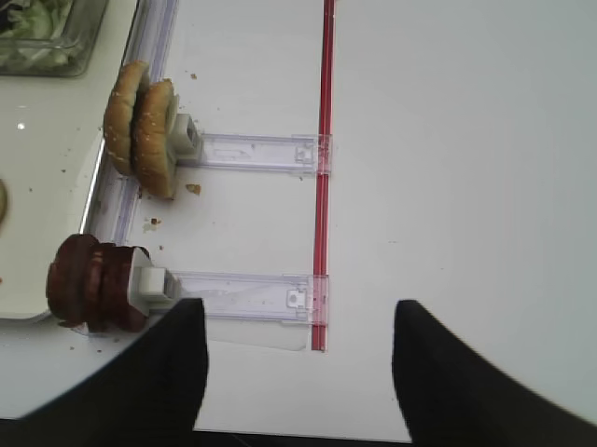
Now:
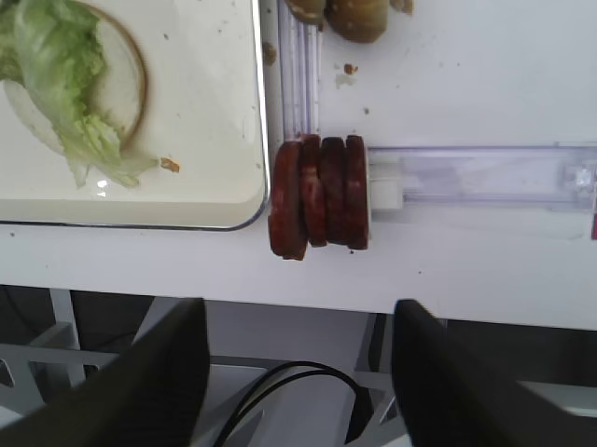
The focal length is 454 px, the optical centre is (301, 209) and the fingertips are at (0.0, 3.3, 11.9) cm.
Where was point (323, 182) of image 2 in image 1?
[104, 262]
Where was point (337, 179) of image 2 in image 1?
[115, 261]
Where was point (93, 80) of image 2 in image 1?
out of view
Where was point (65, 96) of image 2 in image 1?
out of view
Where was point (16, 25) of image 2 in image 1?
out of view
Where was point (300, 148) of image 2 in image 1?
[96, 244]
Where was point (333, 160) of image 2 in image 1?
[117, 250]
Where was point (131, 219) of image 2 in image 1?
out of view
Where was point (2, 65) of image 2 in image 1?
out of view
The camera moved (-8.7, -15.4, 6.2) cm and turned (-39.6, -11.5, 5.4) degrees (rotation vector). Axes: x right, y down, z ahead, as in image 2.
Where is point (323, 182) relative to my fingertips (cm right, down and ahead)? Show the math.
Same point in image 1: (104, 262)
Lens distortion: small
Without the rotation = (104, 262) rotated by (39.6, 11.5, -5.4) degrees = (176, -59)
Parallax in y = -59 - 182 = -241 px
Pixels from centre = -59 - 209 = -268 px
Depth = (focal length * move down - pixels from centre * move ahead) / parallax = (454 * (-15.4) - (-268) * 6.2) / (-241) = (-6991.6 - (-1661.6)) / (-241) = -5330 / (-241) = 22.1 cm
Right of the camera = (x - centre x) * depth / focal length = (323 - 301) * 22.1 / 454 = 1.1 cm
Down from the camera = (y - centre y) * depth / focal length = (182 - 209) * 22.1 / 454 = -1.3 cm
From the fingertips = (right, down, depth) - fingertips = (1.1, -1.3, 22.1) - (0.0, 3.3, 11.9) = (1.1, -4.6, 10.2) cm
Would closing now pinch that exact spot? no
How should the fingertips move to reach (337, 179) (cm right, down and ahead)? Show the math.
Same point in image 1: (115, 261)
Lens distortion: small
Without the rotation = (115, 261) rotated by (39.6, 11.5, -5.4) degrees = (186, -62)
Parallax in y = -62 - 179 = -241 px
Pixels from centre = -62 - 209 = -271 px
Depth = (focal length * move down - pixels from centre * move ahead) / parallax = (454 * (-15.4) - (-271) * 6.2) / (-241) = (-6991.6 - (-1680.2)) / (-241) = -5311.4 / (-241) = 22.0 cm
Right of the camera = (x - centre x) * depth / focal length = (337 - 301) * 22.0 / 454 = 1.7 cm
Down from the camera = (y - centre y) * depth / focal length = (179 - 209) * 22.0 / 454 = -1.5 cm
From the fingertips = (right, down, depth) - fingertips = (1.7, -1.5, 22.0) - (0.0, 3.3, 11.9) = (1.7, -4.8, 10.1) cm
Would closing now pinch that exact spot? no
